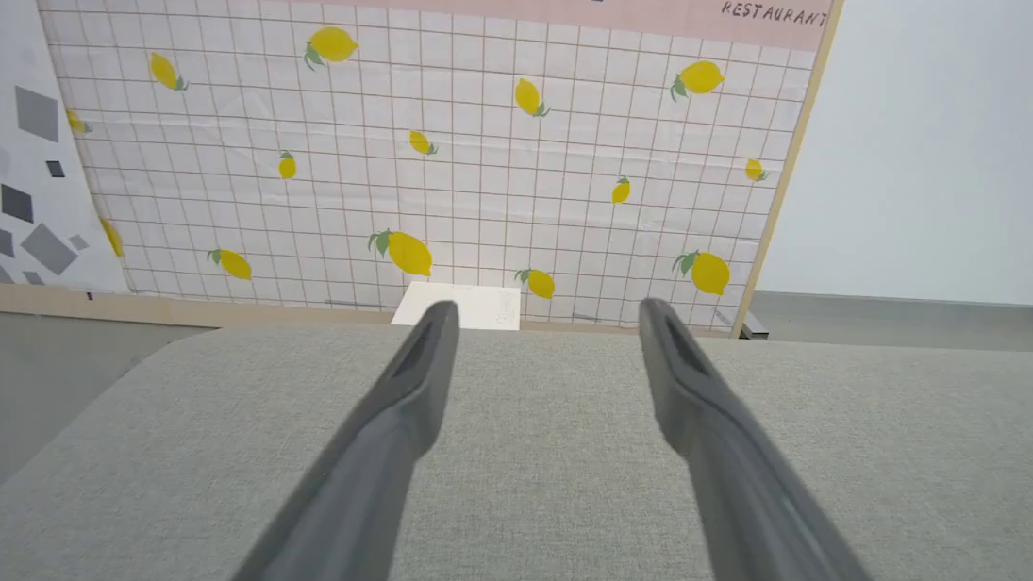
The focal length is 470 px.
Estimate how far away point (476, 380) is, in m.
0.351
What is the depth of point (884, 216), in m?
1.071
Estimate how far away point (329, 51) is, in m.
0.735
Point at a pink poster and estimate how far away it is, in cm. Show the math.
Pixel: (369, 125)
Edge pixels: (78, 145), (790, 145)
Apparent size = 790 - 78 = 712 px
True size ≈ 125.9 cm
Depth = focal length * true size / apparent size = 470 * 125.9 / 712 = 83.1 cm
